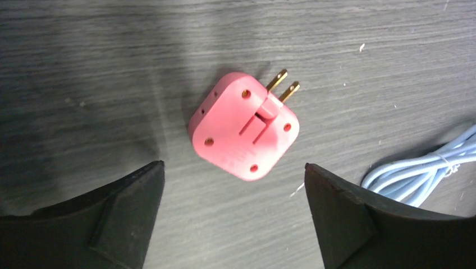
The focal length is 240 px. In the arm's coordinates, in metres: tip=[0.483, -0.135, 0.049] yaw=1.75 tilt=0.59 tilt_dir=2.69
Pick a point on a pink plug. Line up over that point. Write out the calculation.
Pink plug: at (243, 125)
Going straight down, the gripper lands at: (228, 158)
Gap right in the image ≈ 0.009 m
Gap up in the image ≈ 0.022 m
Image right, in the arm's axes = (cos(yaw), sin(yaw)) = (cos(1.75), sin(1.75)) = (-0.178, 0.984)
Image up, in the arm's axes = (-sin(yaw), cos(yaw)) = (-0.984, -0.178)
Move = gap right * image right + gap up * image up = 0.009 * (-0.178, 0.984) + 0.022 * (-0.984, -0.178) = (-0.023, 0.005) m
Target = tip + move = (0.483, -0.135) + (-0.023, 0.005) = (0.460, -0.130) m
Length of the move = sqrt((-0.023)^2 + 0.005^2) = 0.024 m
Lined up before moving (within 0.02 m)? 0.024 >= 0.02, so no
